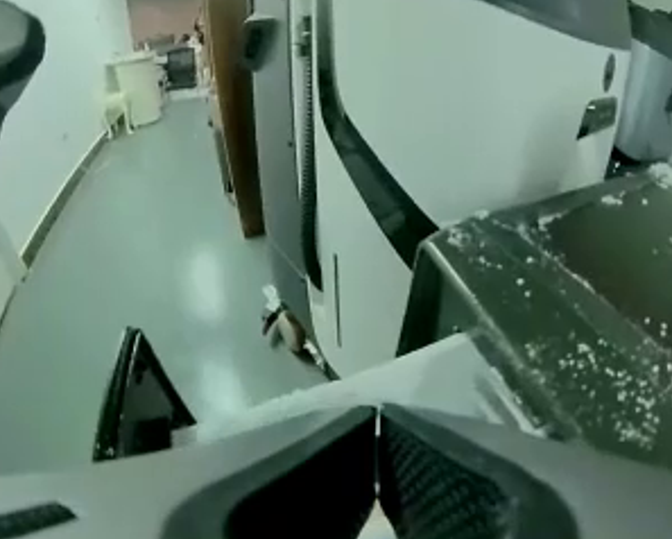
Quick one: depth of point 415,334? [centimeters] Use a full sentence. Along the camera's viewing axis, point 415,334 is 21.5 centimeters out.
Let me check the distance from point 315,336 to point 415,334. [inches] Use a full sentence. The distance of point 315,336 from point 415,334 is about 24.8 inches.
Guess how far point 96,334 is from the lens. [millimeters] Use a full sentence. Measured from the camera, point 96,334 is 1220 millimeters away.
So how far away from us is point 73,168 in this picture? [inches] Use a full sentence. From where the picture was taken, point 73,168 is about 91.1 inches away.
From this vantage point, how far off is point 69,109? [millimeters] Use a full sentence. The distance from the camera to point 69,109 is 2265 millimeters.
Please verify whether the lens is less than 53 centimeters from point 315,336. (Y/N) N
